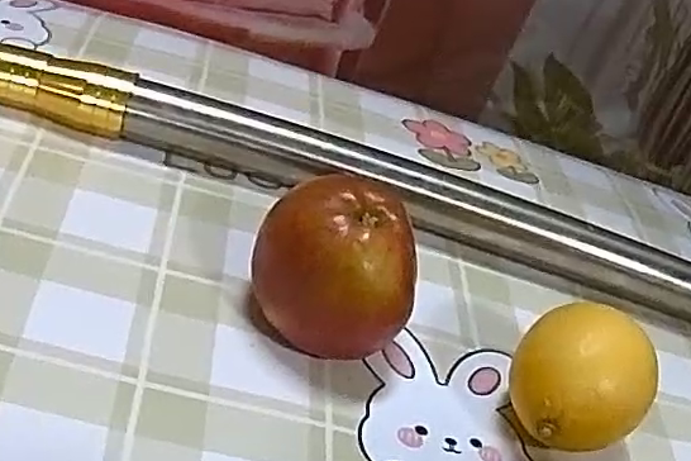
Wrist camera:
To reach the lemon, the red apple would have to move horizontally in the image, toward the right.
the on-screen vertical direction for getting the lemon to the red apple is up
